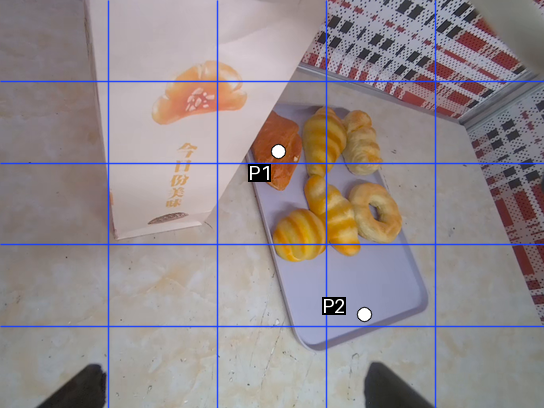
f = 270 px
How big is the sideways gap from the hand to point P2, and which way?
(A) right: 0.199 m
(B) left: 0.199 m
A
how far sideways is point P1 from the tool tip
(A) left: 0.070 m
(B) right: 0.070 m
B
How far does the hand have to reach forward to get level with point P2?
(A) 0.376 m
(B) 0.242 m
B
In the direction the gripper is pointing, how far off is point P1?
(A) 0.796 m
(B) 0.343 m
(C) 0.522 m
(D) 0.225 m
B
